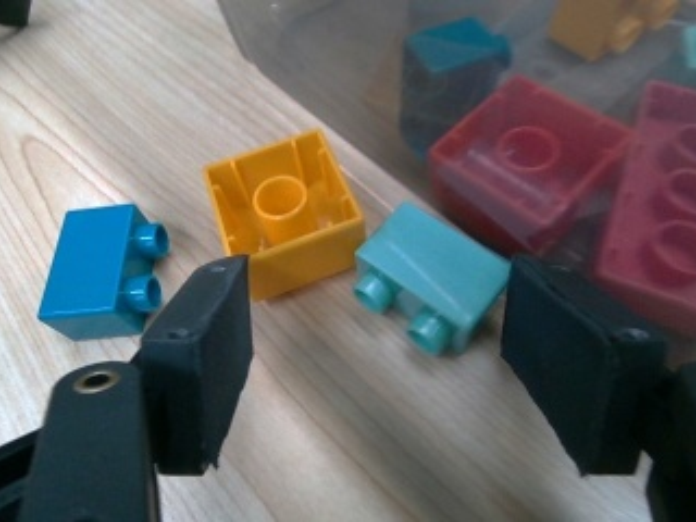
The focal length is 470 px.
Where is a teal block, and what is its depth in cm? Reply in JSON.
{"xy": [431, 279], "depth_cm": 10.4}
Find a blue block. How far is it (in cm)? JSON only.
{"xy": [103, 268], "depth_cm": 11.5}
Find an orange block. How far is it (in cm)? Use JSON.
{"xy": [283, 214], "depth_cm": 11.9}
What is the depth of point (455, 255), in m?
0.11
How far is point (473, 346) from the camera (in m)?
0.11
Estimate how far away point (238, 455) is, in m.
0.10
